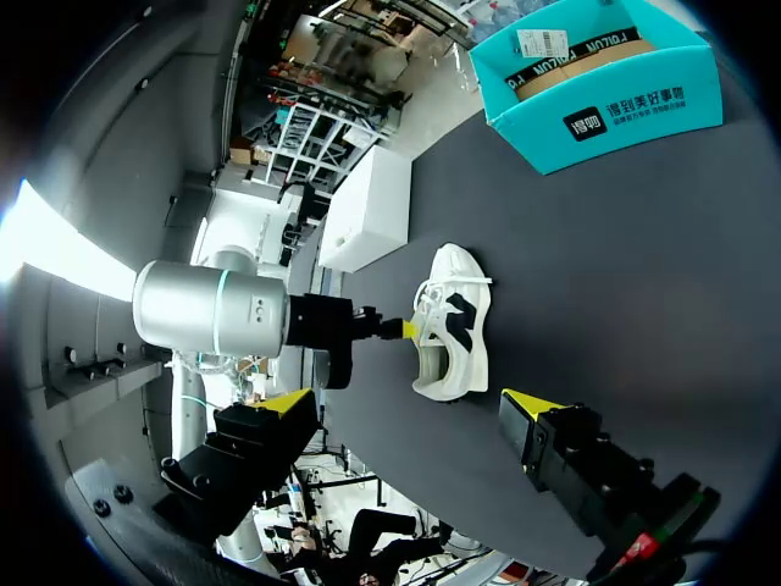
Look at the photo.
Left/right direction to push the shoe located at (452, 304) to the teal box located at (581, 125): right.
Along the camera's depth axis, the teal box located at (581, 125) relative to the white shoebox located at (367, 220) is closer.
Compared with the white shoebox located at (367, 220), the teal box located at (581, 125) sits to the right in the photo.
